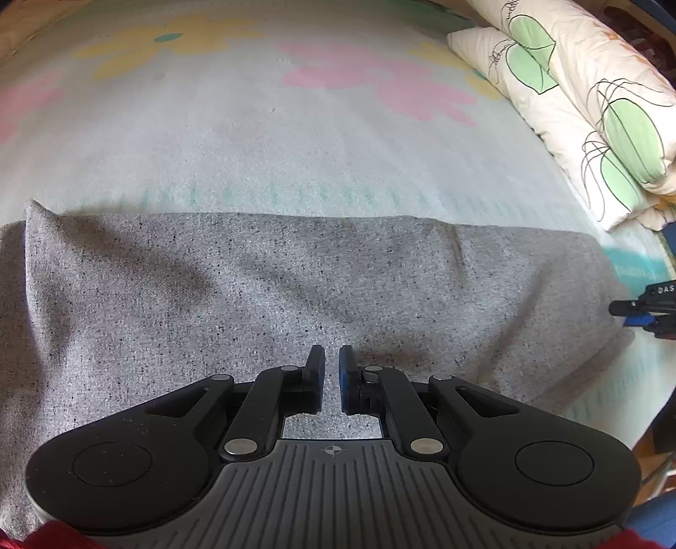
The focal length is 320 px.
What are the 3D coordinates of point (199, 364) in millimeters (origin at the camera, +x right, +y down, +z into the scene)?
(-75, 44, 163)

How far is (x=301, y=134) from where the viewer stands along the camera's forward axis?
0.278 metres

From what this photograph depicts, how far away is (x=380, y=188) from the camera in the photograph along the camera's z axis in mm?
264

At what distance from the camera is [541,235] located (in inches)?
11.41

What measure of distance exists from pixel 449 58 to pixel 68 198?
710mm

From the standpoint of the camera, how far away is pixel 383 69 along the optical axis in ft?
1.292

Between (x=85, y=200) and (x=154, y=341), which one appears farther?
(x=85, y=200)

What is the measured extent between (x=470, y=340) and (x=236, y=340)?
6.17 inches

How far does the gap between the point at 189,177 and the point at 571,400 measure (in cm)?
38.4

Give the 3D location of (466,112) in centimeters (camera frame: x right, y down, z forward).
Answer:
(19.9, -25.8, 38.6)

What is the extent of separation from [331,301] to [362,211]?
88 mm

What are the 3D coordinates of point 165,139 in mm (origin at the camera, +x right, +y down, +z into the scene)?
(-158, -140, 246)

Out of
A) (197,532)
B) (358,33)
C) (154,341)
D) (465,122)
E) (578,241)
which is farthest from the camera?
(358,33)

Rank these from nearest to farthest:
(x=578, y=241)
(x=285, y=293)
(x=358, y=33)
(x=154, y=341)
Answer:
(x=154, y=341) < (x=285, y=293) < (x=578, y=241) < (x=358, y=33)

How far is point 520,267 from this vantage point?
9.88 inches

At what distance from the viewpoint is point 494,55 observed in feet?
1.422

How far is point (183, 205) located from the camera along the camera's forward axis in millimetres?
217

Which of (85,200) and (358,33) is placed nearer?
(85,200)

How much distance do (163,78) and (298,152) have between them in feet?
0.778

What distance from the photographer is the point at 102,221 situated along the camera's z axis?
178 mm

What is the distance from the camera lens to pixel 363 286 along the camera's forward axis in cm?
20.8

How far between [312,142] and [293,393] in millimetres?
246

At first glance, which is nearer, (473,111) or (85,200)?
(85,200)
